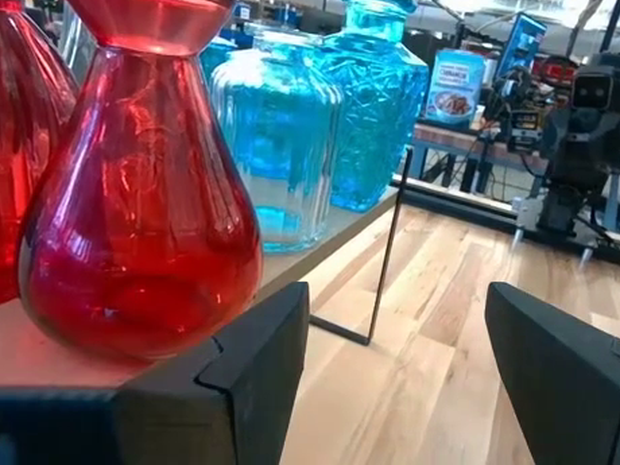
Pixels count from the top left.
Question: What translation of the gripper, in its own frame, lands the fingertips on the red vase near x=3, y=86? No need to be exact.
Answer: left by 12 cm; up by 5 cm; forward by 4 cm

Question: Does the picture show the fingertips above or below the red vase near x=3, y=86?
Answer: below

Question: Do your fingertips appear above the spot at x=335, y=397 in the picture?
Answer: yes

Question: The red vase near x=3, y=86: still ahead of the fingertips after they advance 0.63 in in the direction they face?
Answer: yes

